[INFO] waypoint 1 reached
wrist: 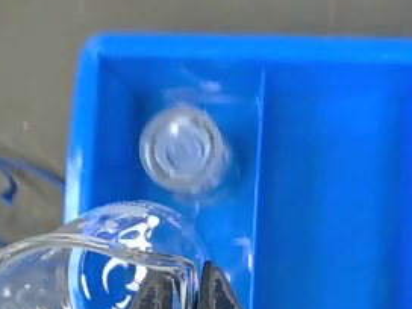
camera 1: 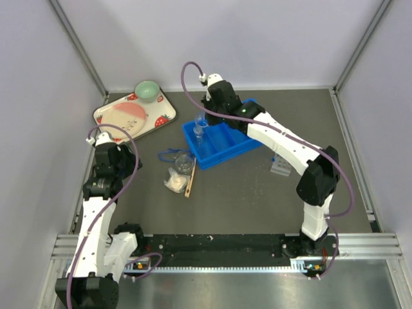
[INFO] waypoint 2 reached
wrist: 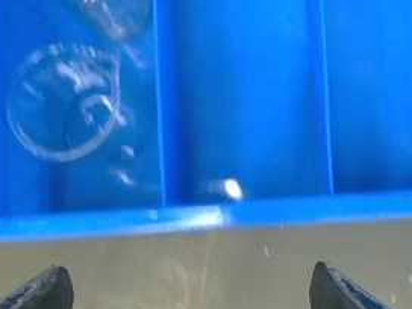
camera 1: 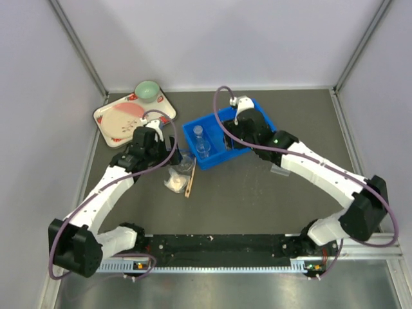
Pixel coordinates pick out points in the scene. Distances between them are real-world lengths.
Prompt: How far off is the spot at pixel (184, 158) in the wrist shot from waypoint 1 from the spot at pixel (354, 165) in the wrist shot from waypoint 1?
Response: Straight line: 12.8 centimetres.

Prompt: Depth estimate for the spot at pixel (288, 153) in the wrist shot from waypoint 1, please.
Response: 36.4 centimetres.

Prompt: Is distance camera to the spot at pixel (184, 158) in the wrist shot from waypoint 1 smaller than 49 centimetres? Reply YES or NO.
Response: YES

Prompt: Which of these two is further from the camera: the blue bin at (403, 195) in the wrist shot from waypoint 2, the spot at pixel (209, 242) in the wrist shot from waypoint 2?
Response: The spot at pixel (209, 242) in the wrist shot from waypoint 2 is farther.

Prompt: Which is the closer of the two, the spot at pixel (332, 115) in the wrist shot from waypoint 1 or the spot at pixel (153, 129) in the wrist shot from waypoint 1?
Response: Pretty sure it's the spot at pixel (153, 129) in the wrist shot from waypoint 1.

